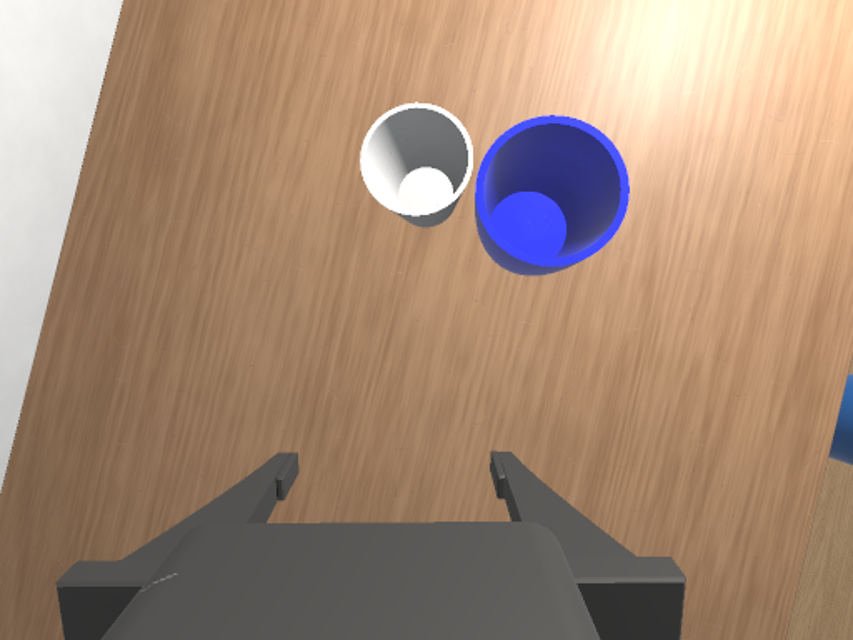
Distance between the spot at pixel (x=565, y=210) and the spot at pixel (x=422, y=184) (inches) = 4.2
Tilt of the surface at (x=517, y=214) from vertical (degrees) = 90
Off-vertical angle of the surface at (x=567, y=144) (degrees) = 1
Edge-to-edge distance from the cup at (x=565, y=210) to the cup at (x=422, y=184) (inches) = 0.2
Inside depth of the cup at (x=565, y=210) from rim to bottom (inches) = 4.2
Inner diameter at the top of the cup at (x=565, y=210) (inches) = 2.8
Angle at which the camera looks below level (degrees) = 86
